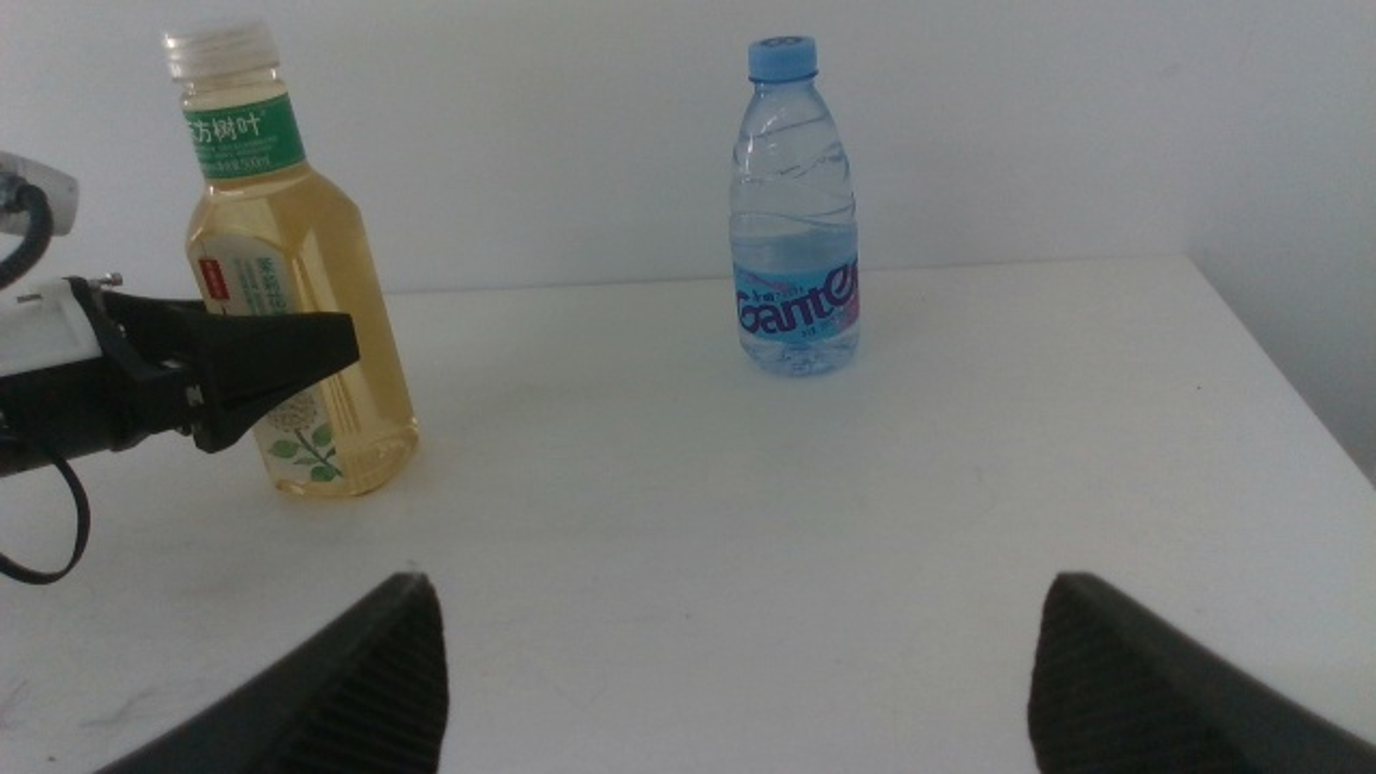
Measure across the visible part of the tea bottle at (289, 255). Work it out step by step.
Real size ≈ 7.0 cm
Edge pixels: (198, 288), (364, 229)
Size in pixels = √((364 − 198)² + (288 − 229)²) = 176 px
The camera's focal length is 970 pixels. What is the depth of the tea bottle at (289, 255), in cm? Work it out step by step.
Distance from the camera = focal length × real size ÷ size in pixels = 970 × 7.0 ÷ 176 = 38.6 cm
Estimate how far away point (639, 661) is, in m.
0.35
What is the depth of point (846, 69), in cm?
57.3
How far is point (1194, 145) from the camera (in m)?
0.57
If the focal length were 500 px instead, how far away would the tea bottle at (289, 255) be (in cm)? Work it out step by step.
Distance from the camera = focal length × real size ÷ size in pixels = 500 × 7.0 ÷ 176 = 19.9 cm
